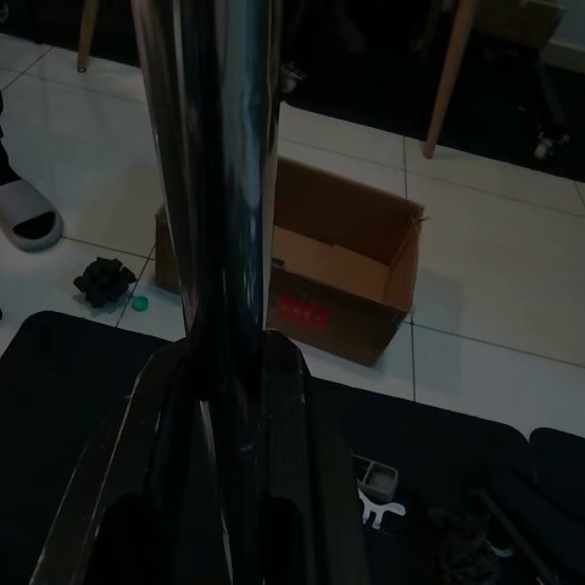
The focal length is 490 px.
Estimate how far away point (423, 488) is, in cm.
72.7
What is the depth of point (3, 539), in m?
0.59
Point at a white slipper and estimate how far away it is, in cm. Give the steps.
Position in the image: (16, 201)
Edges: (6, 184), (47, 246)
Size in pixels = √((47 − 6)² + (246 − 184)²) = 74 px
Real size ≈ 13.6 cm
Distance = focal length × real size ÷ size in pixels = 490 × 13.6 ÷ 74 = 90.1 cm
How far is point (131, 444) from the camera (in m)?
0.07
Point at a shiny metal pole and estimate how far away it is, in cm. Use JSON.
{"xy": [207, 151], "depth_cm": 6.9}
